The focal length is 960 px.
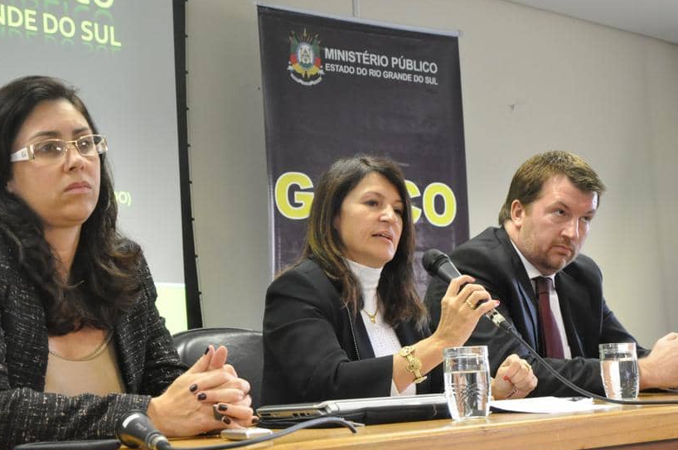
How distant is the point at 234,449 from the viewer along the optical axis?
105 centimetres

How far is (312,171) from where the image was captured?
3.98 metres

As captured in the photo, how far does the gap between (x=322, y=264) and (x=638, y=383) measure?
2.55ft

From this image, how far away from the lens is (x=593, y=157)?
581cm

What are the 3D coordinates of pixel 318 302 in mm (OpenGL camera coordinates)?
(-46, -176, -2195)

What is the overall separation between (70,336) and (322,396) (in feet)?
1.92

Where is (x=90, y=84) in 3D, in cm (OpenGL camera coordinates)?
(-89, 51, -345)

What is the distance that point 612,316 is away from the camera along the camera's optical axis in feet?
9.86

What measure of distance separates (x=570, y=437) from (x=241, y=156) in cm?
303

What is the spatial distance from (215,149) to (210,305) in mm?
671

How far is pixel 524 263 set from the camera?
2784 mm

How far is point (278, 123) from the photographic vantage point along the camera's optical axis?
390 cm

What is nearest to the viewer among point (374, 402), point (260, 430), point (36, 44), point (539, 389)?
point (260, 430)

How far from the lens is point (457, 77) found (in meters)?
4.54

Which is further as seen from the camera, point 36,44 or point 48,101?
point 36,44

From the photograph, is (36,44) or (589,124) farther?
(589,124)

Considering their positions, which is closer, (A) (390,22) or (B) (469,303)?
(B) (469,303)

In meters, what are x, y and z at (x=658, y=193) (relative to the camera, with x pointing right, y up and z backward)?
(2.04, 0.20, -6.20)

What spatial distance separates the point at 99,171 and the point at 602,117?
4597 mm

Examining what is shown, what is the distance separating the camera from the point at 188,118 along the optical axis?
4075 mm

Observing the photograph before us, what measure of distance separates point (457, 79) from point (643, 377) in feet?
8.31

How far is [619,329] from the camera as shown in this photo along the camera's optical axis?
2961 millimetres

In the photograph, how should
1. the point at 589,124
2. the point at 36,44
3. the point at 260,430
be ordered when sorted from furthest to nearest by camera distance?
the point at 589,124, the point at 36,44, the point at 260,430
